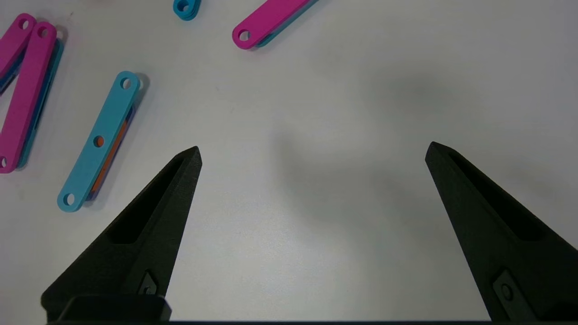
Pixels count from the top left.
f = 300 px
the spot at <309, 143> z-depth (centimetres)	21.6
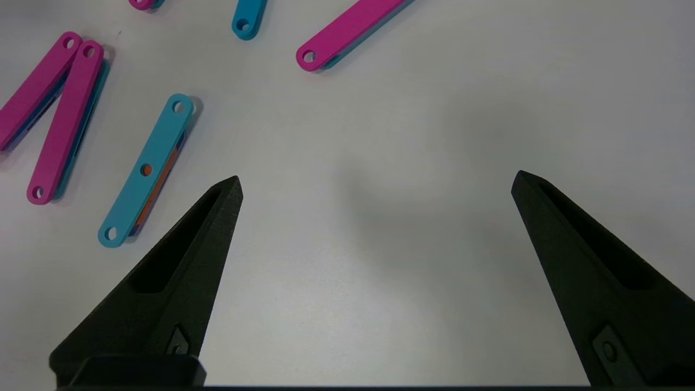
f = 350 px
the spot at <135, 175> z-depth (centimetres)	24.8
